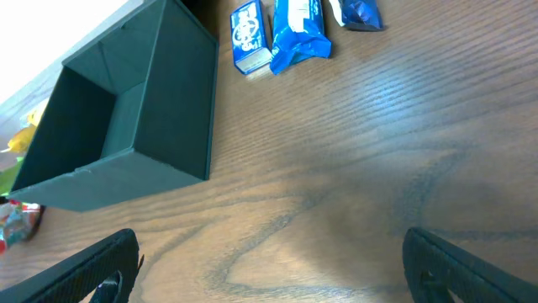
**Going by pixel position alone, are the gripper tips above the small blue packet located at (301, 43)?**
no

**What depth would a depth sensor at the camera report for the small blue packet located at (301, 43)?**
0.226 m

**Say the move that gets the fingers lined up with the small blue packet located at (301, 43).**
right: 0.028 m / up: 0.058 m

